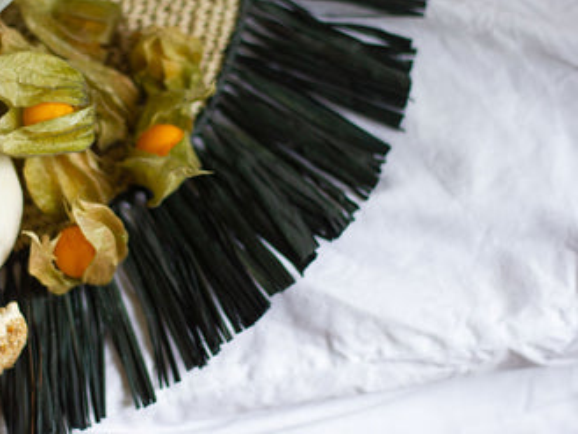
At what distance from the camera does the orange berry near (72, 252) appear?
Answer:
39.5 centimetres.
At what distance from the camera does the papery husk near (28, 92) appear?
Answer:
38.9 centimetres.
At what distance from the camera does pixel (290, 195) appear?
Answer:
43.0 centimetres.
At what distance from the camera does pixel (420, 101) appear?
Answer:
46.0 centimetres.
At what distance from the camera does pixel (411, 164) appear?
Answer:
45.6 centimetres.
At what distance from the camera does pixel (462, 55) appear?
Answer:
46.7 centimetres.
